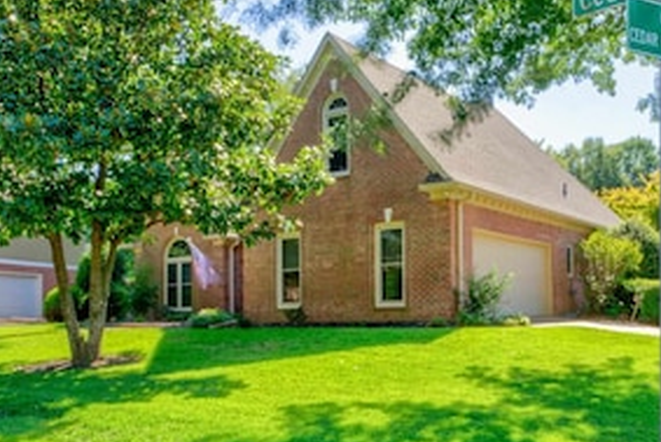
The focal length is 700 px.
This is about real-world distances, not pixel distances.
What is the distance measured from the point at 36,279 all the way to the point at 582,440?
34793 mm

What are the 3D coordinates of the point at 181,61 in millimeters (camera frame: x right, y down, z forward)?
(-2070, -2229, 10857)

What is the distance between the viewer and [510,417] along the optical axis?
6498 millimetres

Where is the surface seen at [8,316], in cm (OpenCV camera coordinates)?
(-1454, 457, 3442)

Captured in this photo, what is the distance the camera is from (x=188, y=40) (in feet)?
36.1

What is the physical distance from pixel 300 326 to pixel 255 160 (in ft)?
22.7

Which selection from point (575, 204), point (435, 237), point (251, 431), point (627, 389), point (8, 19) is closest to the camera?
point (251, 431)

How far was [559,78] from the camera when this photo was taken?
40.9ft

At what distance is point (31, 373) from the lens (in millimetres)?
11173

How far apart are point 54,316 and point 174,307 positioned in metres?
5.61

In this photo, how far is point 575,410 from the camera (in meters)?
6.76

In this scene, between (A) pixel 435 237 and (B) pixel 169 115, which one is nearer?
(B) pixel 169 115

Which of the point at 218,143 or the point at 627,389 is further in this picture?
the point at 218,143

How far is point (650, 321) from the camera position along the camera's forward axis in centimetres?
1678

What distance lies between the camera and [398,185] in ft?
54.3

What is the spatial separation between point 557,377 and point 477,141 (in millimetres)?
11148

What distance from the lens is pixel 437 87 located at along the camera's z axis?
10.6 meters

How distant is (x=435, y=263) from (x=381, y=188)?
2357mm

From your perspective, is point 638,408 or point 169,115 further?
point 169,115

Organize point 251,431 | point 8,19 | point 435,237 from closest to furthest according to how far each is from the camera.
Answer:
point 251,431, point 8,19, point 435,237

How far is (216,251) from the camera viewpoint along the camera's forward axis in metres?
21.1

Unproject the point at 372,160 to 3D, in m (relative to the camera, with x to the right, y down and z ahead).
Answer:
(1.07, -1.40, 17.04)

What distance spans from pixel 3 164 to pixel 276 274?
9.96m
